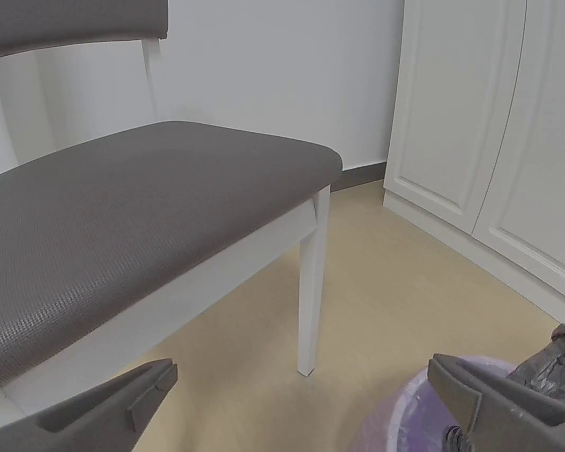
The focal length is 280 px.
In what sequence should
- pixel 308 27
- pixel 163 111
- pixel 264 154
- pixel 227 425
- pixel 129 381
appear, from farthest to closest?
1. pixel 308 27
2. pixel 163 111
3. pixel 227 425
4. pixel 264 154
5. pixel 129 381

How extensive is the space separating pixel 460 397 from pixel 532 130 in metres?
0.768

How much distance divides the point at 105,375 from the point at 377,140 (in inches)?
49.81

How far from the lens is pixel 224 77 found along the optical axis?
76.1 cm

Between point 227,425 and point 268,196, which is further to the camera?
point 227,425

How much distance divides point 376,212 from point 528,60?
2.383 feet

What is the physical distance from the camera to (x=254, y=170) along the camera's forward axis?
231 mm

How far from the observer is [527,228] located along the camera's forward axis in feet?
1.891

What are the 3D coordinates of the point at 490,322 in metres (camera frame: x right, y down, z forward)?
(0.528, 0.248, 0.569)

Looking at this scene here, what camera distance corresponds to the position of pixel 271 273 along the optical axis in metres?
0.764

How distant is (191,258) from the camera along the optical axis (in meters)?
0.156

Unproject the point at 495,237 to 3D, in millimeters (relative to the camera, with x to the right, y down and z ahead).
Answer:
(618, 34, 669)

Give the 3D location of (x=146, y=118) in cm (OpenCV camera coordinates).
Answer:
(-38.9, -30.7, 71.4)

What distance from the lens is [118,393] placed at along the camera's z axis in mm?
64

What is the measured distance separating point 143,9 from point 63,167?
305mm

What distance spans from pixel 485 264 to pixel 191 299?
882 mm

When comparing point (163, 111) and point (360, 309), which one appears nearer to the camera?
point (163, 111)

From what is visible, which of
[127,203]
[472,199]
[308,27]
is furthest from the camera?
[308,27]

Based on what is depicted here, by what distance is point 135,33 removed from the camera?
1.215 feet

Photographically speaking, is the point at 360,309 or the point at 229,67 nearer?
the point at 360,309

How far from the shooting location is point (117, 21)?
1.102 ft

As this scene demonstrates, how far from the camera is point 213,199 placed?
18.7 cm

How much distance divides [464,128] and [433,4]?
0.390 m
